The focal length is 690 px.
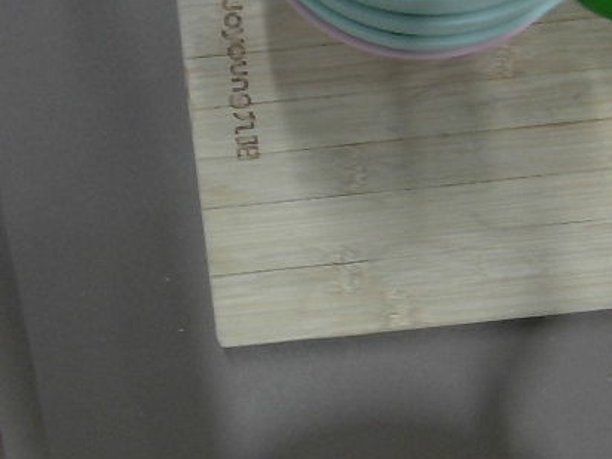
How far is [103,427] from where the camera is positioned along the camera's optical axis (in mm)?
335

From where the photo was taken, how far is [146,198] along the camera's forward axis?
32.7 cm

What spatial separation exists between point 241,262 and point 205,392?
0.07 meters

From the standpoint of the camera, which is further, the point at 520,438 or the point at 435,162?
the point at 520,438

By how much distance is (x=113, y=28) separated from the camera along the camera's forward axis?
0.32 m

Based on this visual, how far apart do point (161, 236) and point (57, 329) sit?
2.68 inches

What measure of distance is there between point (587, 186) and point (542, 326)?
70mm

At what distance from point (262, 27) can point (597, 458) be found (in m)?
0.26

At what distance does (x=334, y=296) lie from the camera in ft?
1.03

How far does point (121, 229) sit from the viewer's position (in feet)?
1.08

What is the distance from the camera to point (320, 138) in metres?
0.31

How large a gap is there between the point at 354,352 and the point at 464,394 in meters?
0.06

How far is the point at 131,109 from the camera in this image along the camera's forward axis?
0.33m

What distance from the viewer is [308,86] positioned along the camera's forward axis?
1.014 feet

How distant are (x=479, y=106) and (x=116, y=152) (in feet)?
0.56

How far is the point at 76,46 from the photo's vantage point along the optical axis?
0.32 m

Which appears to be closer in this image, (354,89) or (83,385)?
(354,89)

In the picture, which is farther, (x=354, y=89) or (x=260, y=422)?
(x=260, y=422)

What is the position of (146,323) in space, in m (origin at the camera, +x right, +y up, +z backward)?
(-0.077, -0.045, -0.332)

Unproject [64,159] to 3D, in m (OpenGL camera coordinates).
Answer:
(-0.115, 0.033, -0.326)

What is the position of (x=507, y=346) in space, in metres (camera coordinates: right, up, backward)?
(0.097, -0.057, -0.333)
